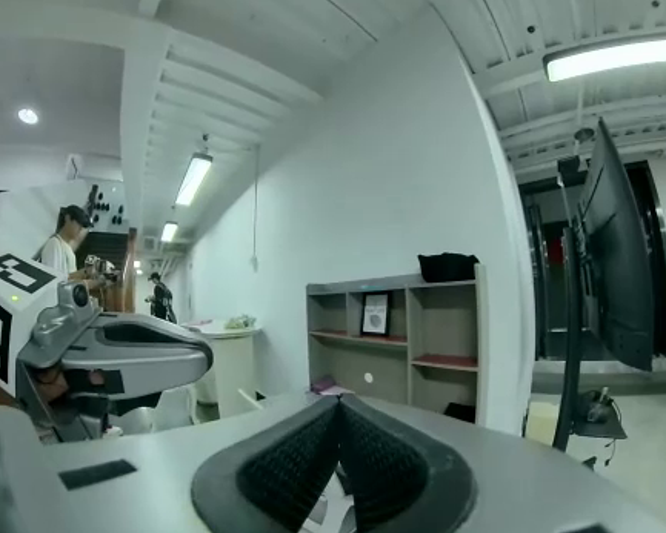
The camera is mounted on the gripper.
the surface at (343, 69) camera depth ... 1401 mm
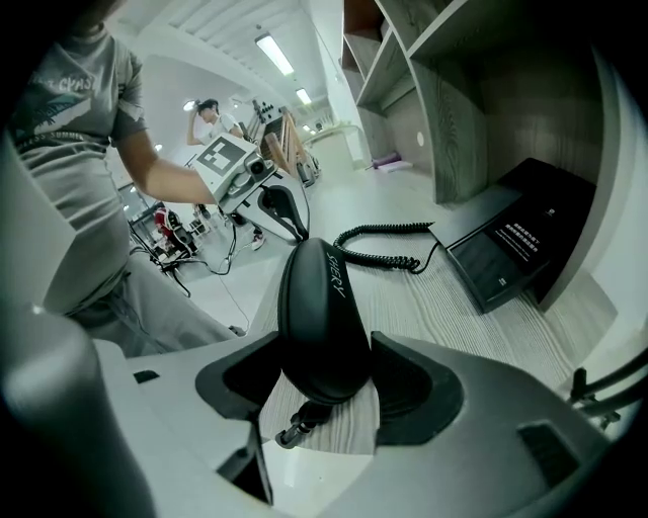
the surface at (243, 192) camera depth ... 193 mm
